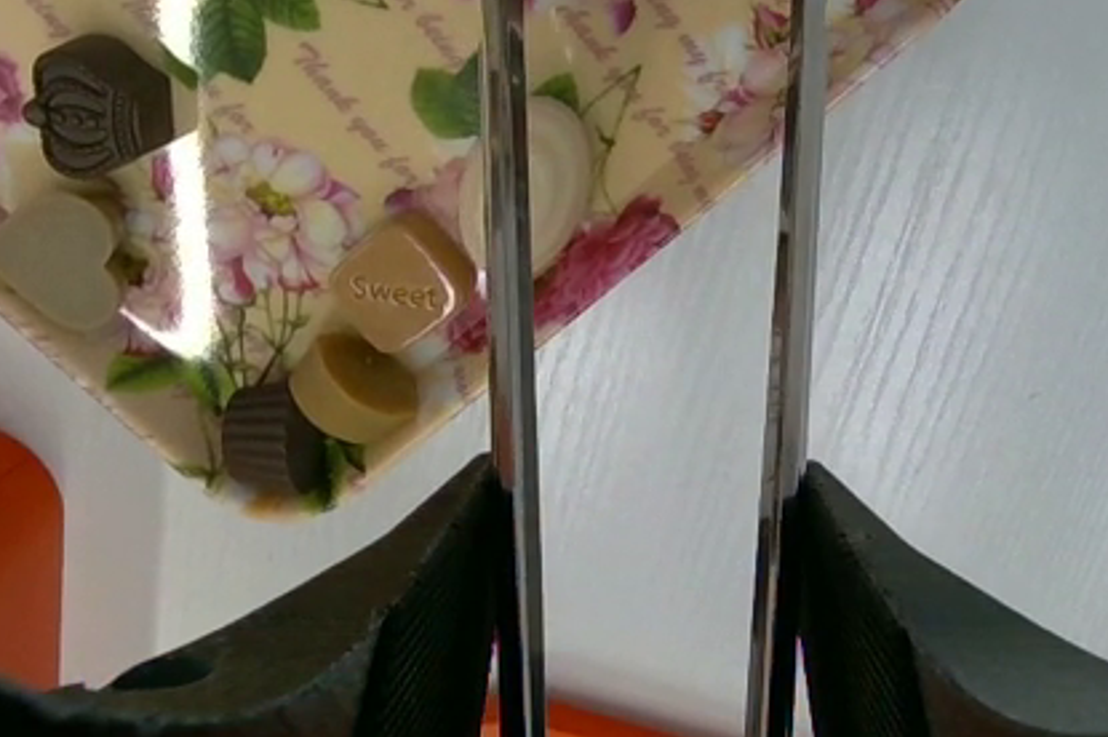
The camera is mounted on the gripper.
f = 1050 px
The real width of the chocolate at (102,110) is roughly 1.0 inches.
Seen from the camera, the chocolate at (102,110) lies at a depth of 7.8 inches.
